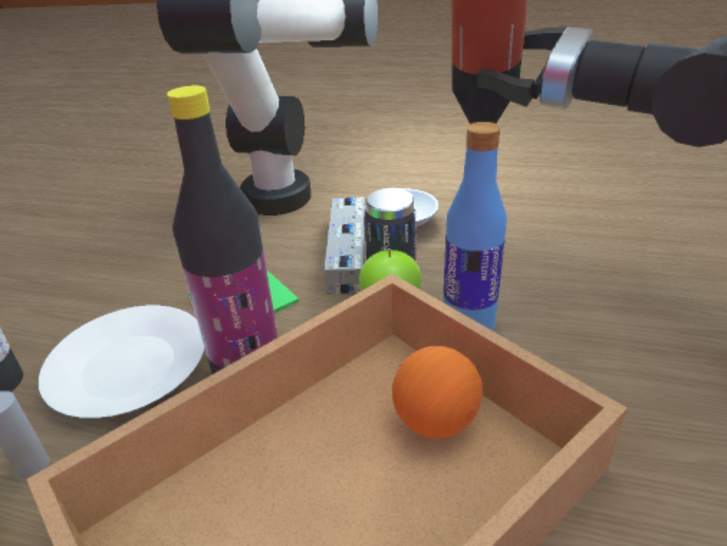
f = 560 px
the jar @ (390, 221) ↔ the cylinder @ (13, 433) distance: 0.44 m
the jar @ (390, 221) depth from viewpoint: 0.68 m
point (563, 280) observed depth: 0.71 m
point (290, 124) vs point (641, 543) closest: point (641, 543)
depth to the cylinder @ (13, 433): 0.47 m
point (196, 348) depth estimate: 0.61 m
